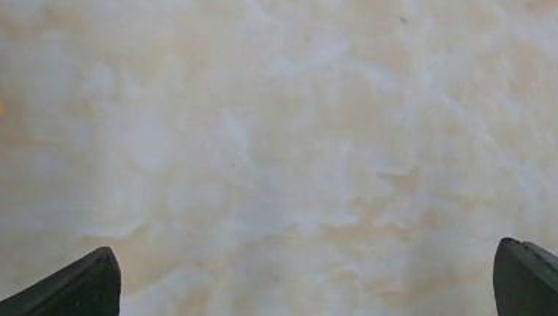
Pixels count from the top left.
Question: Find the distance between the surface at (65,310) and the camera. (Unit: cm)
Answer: It's about 11.2 cm away.

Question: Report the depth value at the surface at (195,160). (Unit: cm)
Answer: About 29.5 cm.

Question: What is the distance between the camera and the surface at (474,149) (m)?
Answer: Somewhere near 0.359 m.

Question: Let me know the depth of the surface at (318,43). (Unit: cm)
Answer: About 33.4 cm from the camera.

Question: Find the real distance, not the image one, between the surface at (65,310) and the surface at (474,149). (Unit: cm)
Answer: Approximately 29.0 cm.

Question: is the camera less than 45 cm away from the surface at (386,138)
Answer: Yep.

